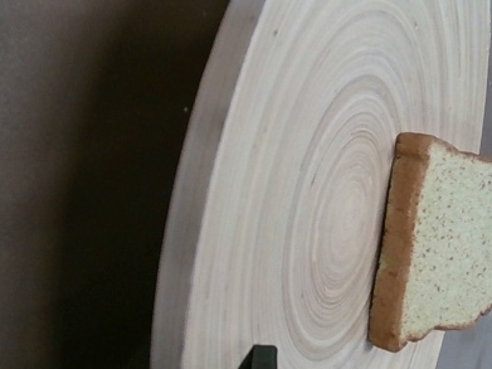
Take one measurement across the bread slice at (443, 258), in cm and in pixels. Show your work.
Actual size ≈ 10.5 cm
Endpoints: (433, 329), (460, 151)
Size in the image = sqrt((460 - 433)^2 + (329 - 151)^2) = 180 px
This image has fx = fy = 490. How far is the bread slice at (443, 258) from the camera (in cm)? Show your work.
Distance = focal length * actual size / size in the image = 490 * 10.5 / 180 = 28.6 cm
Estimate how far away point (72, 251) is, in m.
0.12
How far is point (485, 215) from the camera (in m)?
0.31
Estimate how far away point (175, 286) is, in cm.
8.9
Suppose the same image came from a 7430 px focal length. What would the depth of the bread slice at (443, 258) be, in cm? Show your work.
Distance = focal length * actual size / size in the image = 7430 * 10.5 / 180 = 433.4 cm
